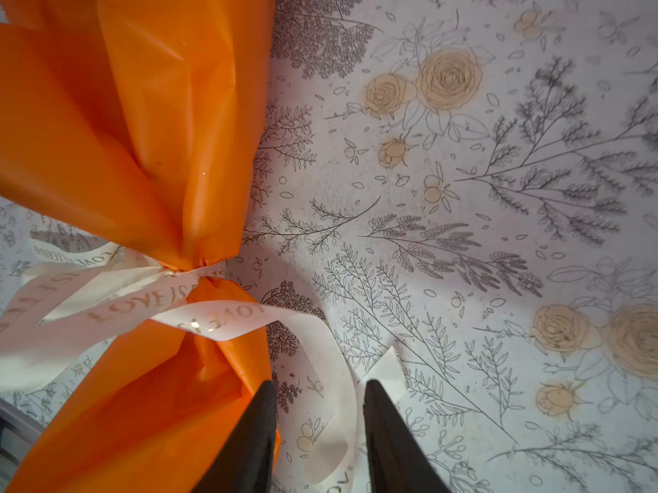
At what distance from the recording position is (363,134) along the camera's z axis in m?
0.198

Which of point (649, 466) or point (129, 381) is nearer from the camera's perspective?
point (129, 381)

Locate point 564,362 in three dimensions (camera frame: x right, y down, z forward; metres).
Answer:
(0.138, 0.064, 0.169)

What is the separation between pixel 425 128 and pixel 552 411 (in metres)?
0.180

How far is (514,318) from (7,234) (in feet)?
1.635

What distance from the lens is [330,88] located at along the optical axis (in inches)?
8.03

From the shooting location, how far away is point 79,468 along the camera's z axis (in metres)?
0.116

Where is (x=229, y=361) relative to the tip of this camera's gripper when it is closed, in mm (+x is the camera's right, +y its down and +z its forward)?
(-56, 17, 72)

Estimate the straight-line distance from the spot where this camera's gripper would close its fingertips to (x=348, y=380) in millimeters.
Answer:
115

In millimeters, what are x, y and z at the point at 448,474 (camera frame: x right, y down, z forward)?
(77, 138, 185)

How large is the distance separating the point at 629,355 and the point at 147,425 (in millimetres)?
263

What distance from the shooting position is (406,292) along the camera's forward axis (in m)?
0.191

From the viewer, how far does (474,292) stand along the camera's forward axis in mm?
181

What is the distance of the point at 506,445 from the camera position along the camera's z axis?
0.580ft

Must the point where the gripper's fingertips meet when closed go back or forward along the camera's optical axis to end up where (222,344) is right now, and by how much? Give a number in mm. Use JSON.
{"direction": "forward", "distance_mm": 70}

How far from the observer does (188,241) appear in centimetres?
16.6

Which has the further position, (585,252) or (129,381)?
(585,252)

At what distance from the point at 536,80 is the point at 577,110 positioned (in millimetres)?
28

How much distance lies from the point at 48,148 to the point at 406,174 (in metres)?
0.200

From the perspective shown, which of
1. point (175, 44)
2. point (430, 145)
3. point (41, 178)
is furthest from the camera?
point (430, 145)

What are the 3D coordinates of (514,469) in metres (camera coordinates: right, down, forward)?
(0.113, 0.128, 0.176)

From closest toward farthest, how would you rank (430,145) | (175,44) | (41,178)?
(41,178), (175,44), (430,145)

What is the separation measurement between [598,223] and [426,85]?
0.422 ft

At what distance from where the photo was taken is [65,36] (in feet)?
0.537

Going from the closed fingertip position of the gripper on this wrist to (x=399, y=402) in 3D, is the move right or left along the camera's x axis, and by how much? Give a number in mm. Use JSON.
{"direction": "right", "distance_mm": 52}

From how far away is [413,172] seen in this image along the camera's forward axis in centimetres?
18.9

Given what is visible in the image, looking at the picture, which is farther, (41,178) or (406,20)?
(406,20)
